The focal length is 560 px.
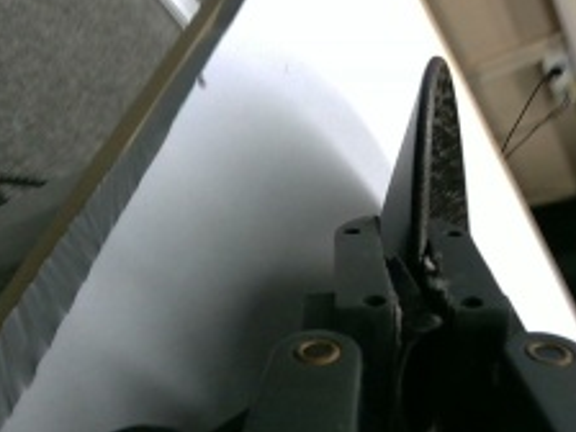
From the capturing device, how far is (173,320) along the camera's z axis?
0.483 feet

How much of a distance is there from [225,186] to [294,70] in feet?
0.267

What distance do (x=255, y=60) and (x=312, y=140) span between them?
4.1 cm

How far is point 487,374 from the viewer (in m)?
0.077

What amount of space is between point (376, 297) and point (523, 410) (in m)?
0.029

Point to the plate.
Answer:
[435,160]

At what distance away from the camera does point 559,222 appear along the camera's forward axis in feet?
5.056

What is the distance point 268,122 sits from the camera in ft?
0.689

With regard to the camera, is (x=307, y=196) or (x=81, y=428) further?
(x=307, y=196)

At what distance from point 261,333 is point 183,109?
72 mm

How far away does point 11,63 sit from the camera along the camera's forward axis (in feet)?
2.467

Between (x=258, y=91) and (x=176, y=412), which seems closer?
(x=176, y=412)

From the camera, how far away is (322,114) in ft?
0.815

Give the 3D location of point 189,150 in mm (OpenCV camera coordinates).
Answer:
(-28, -19, 169)

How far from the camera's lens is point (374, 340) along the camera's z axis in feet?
0.263

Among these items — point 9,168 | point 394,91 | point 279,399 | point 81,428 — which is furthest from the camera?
point 9,168

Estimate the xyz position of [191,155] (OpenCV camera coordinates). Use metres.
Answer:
(-0.028, -0.018, 0.169)

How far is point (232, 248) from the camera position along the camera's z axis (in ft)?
0.570
